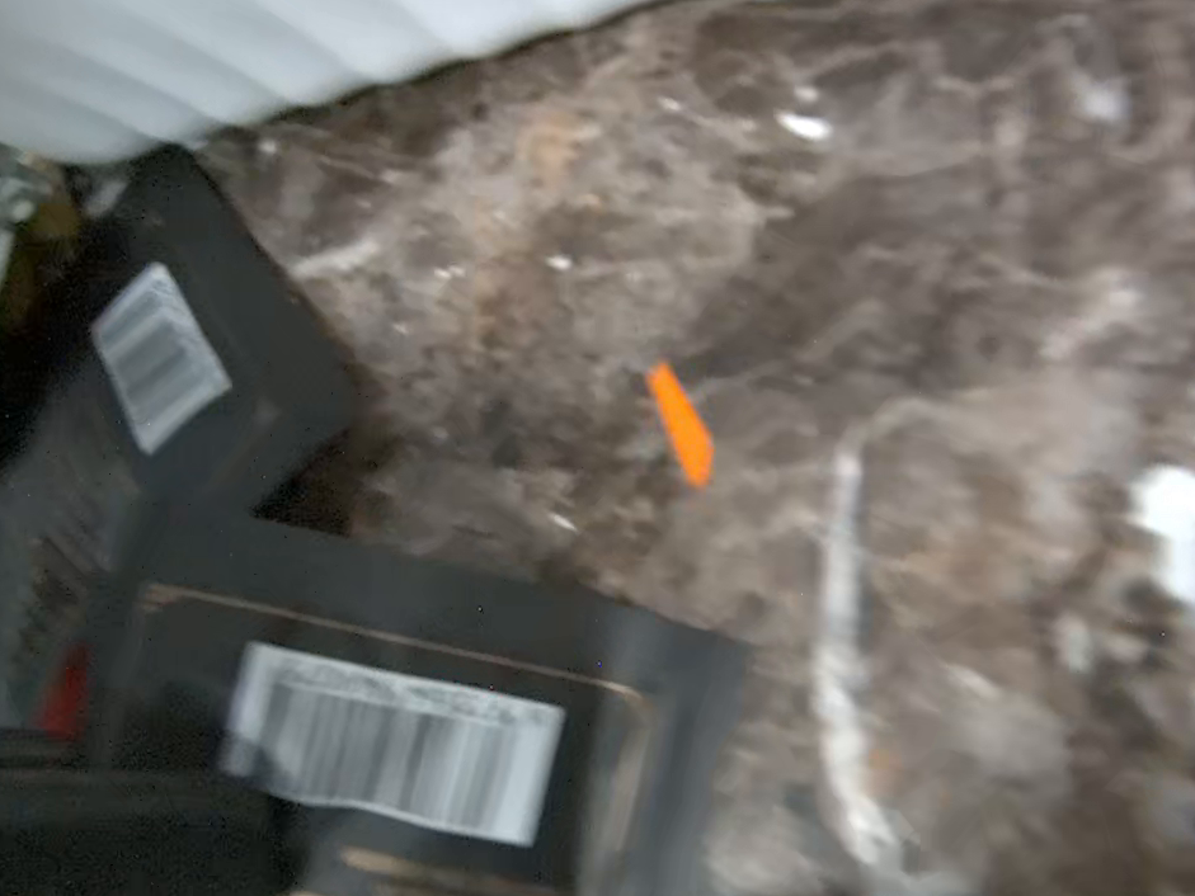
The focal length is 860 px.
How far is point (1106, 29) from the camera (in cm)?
8.7
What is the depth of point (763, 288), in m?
0.102
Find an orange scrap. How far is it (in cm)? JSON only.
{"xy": [685, 428], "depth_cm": 10.5}
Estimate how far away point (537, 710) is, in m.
0.100
